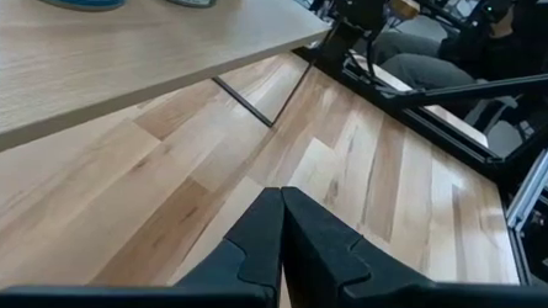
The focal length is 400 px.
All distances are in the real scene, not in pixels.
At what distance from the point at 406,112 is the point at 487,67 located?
1310 mm

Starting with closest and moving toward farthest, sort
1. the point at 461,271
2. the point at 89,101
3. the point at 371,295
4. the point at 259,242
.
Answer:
the point at 371,295
the point at 259,242
the point at 89,101
the point at 461,271

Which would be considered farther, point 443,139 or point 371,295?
point 443,139

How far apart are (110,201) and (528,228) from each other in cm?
70.7

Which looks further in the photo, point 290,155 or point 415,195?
point 415,195

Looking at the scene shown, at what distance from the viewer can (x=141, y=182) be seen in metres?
0.352

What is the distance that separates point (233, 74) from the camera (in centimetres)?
56.1

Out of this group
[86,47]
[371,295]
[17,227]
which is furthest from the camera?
[17,227]

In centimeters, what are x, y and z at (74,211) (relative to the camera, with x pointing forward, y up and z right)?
(30.2, -4.5, -15.6)

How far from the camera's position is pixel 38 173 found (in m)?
0.310

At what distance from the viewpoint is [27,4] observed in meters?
0.212

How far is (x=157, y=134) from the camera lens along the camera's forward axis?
0.404 m

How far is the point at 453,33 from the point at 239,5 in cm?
178.2

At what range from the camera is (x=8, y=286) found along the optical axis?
0.248 meters

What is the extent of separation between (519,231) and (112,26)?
0.633m

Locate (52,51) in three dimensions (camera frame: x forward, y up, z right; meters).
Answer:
(0.195, 0.053, -0.114)

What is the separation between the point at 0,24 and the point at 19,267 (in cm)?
16.0

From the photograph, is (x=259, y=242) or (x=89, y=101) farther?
(x=89, y=101)

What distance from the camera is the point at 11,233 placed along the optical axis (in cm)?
26.8

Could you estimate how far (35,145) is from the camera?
0.325 metres

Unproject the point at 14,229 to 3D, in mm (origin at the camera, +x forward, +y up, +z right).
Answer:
(271, -54, -184)

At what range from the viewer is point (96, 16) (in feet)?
0.776

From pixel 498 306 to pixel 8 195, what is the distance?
0.331 meters
